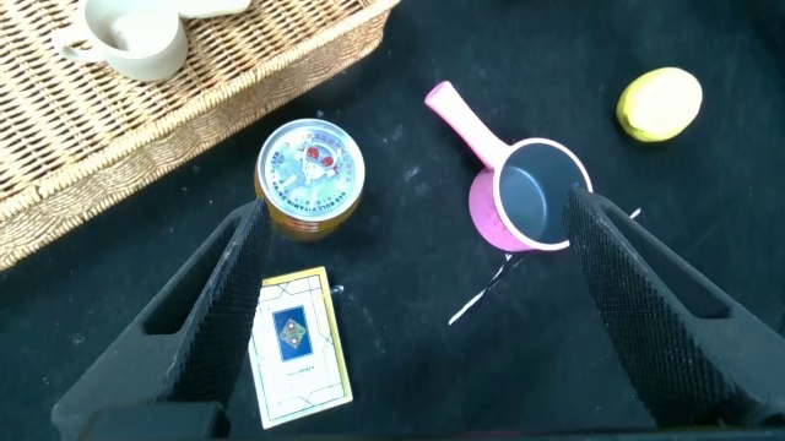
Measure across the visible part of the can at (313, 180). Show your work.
Real size ≈ 6.5 cm
Edges: (284, 125), (337, 227)
Apparent size = √((337 - 284)² + (227 - 125)²) = 115 px
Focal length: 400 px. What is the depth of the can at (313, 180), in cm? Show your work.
Depth = focal length · real size / apparent size = 400 · 6.5 / 115 = 22.6 cm
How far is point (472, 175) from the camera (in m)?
0.345
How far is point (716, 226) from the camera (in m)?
0.415
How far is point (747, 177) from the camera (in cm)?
43.7
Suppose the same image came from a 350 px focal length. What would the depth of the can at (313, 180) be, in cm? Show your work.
Depth = focal length · real size / apparent size = 350 · 6.5 / 115 = 19.8 cm
